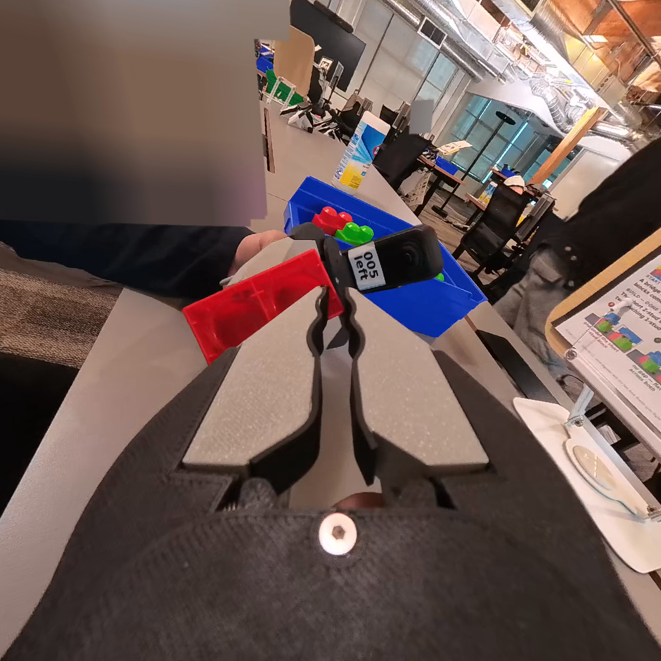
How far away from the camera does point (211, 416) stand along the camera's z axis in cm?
7.5

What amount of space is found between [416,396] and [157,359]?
0.825 feet

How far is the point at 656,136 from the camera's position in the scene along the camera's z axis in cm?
448.7

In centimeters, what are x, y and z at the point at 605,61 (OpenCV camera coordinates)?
(377.5, -368.7, 409.1)

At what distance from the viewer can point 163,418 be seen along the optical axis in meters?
0.074

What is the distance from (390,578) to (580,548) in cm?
3.3

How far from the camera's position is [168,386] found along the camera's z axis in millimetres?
255

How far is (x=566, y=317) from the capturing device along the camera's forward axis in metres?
0.426

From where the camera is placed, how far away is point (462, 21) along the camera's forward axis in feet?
15.597

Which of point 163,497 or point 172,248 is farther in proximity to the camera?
point 172,248

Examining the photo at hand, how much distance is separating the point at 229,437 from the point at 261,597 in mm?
32

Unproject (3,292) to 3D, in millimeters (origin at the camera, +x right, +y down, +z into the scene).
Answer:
(-1077, -125, 1046)

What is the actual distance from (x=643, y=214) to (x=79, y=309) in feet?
5.867

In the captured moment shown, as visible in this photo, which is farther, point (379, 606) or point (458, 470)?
point (458, 470)

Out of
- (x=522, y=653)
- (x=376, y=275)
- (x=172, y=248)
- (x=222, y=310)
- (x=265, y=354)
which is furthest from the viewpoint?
(x=172, y=248)

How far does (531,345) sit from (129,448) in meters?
1.241

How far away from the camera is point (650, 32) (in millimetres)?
3479

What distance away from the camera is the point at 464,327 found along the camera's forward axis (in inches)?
24.64

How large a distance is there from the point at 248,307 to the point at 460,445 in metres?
0.110

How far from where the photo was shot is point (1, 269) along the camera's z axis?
43.33 inches

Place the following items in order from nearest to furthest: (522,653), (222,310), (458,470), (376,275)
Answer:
(522,653) < (458,470) < (222,310) < (376,275)

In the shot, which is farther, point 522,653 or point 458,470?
point 458,470

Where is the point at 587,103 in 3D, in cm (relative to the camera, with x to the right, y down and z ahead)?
(408.8, -360.4, 476.7)
